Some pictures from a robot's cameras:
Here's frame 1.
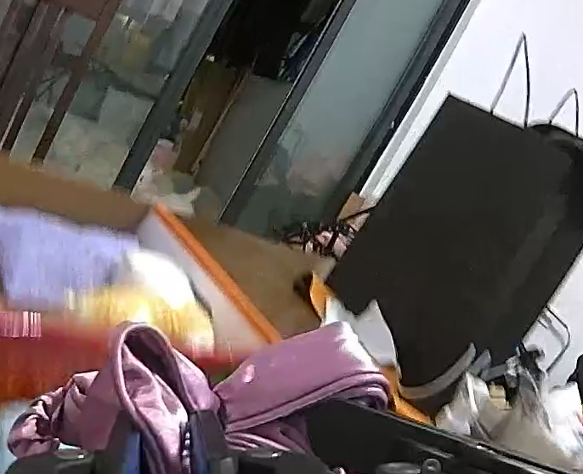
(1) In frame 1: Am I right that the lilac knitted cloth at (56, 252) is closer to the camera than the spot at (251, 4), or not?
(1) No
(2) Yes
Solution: 2
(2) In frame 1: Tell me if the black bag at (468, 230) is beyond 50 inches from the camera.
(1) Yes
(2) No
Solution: 2
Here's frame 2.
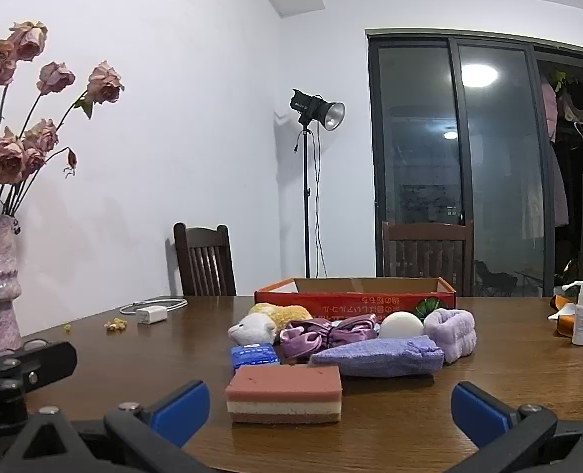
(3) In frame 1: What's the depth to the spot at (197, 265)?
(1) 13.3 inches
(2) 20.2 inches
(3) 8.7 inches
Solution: 2
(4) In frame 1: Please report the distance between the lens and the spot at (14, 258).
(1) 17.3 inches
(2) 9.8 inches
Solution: 1
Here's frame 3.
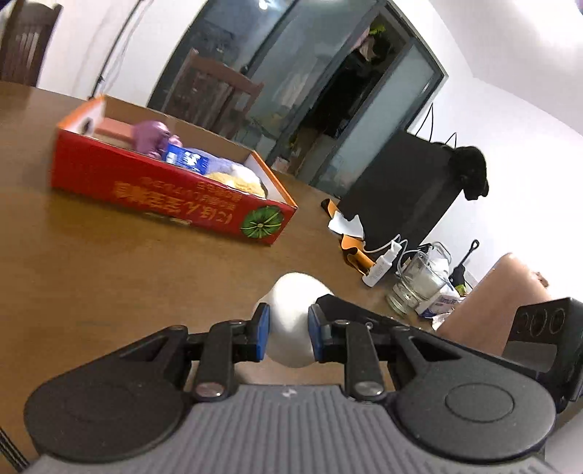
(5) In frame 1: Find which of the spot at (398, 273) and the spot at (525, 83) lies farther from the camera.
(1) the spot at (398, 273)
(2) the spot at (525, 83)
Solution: 2
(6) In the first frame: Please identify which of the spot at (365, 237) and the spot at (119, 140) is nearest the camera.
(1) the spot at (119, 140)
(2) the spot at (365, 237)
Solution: 2
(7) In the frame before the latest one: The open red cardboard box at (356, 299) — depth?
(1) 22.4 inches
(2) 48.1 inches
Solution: 1
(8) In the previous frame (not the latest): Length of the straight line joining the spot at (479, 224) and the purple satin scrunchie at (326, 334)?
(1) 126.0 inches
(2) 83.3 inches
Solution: 2
